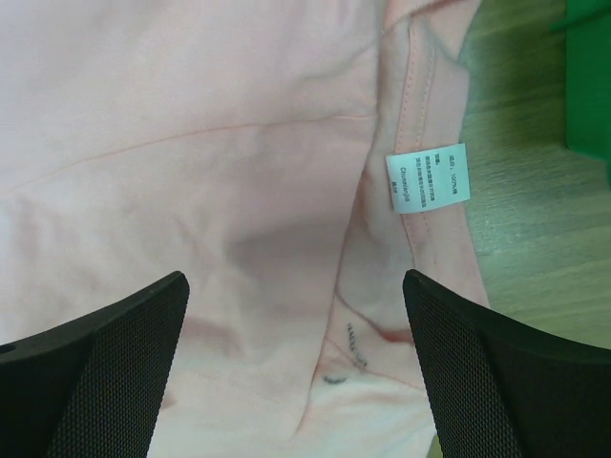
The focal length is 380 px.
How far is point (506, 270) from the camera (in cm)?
17.2
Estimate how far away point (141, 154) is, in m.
0.172
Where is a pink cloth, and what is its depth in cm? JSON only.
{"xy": [202, 138], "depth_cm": 16.7}
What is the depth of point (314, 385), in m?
0.198
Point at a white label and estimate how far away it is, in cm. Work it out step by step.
Location: (430, 180)
Endpoints: (391, 186), (468, 173)
Apparent size = √((468 − 391)² + (186 − 173)²) = 78 px
True size ≈ 3.3 cm
Distance = focal length × true size / apparent size = 380 × 3.3 / 78 = 16.1 cm
